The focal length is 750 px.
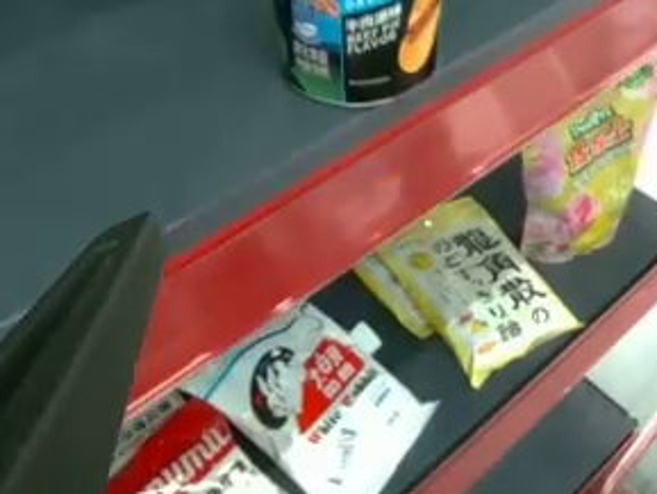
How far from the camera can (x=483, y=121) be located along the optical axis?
0.315 metres

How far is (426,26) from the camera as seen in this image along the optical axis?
281 millimetres

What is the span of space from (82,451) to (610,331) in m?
0.718

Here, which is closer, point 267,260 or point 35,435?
point 35,435

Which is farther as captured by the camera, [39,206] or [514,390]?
[514,390]

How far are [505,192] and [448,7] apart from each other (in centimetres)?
49.8

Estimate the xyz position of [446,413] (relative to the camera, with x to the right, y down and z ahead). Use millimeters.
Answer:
(108, 150, 654)

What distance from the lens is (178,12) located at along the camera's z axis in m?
0.354

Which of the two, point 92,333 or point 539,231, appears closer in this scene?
point 92,333

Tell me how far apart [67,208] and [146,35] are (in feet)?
0.353

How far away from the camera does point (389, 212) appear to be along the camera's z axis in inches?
11.78

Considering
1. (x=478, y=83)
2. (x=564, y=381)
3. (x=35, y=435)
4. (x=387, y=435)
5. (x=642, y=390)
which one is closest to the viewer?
(x=35, y=435)

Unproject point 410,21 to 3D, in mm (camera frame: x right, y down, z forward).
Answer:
(31, -82, 273)

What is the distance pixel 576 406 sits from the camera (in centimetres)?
104.4

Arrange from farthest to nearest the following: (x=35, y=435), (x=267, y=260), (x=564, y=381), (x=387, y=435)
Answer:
(x=564, y=381) → (x=387, y=435) → (x=267, y=260) → (x=35, y=435)

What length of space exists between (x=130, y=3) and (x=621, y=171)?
1.729 feet

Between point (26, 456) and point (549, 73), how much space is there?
0.301 metres

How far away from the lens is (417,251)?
29.21 inches

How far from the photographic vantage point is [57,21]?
35.6cm

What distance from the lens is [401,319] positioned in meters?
0.714

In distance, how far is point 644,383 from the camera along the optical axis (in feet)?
3.564

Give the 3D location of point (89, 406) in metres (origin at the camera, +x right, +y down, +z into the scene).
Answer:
(-0.031, 0.021, 0.099)

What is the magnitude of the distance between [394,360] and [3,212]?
0.466 meters
